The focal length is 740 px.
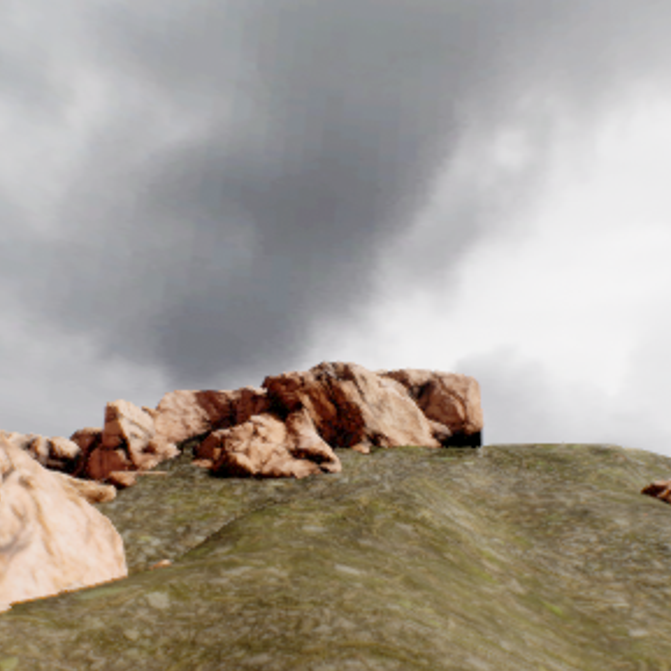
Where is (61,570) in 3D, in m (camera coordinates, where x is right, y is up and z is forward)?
(-9.58, -8.28, 25.08)

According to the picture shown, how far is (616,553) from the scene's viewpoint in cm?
4027

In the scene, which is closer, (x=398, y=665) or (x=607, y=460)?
(x=398, y=665)

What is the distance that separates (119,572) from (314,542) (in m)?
8.15

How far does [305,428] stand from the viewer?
2996 inches

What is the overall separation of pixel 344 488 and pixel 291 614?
4336 centimetres

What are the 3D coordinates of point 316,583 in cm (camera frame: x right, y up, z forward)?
(-59, -768, 2205)

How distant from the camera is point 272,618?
18.7 metres

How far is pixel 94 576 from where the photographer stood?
26976 mm

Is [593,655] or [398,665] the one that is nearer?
[398,665]

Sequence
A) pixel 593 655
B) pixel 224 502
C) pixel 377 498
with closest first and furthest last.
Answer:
pixel 593 655 < pixel 377 498 < pixel 224 502

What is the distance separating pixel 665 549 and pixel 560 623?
1628cm

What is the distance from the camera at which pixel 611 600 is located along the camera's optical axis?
31.9 m

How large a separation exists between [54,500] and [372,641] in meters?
15.4

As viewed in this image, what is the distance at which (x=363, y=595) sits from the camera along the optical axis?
21009 millimetres

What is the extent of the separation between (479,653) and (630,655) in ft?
35.5

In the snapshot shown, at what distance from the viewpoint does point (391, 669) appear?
48.8ft

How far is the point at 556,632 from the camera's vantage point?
84.7ft

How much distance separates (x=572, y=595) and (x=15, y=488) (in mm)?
23313

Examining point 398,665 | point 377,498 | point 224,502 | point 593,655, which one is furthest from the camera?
point 224,502

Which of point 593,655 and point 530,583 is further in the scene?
point 530,583

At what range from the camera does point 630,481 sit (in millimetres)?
70311

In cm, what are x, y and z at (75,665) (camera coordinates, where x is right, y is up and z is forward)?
(-607, -774, 1655)
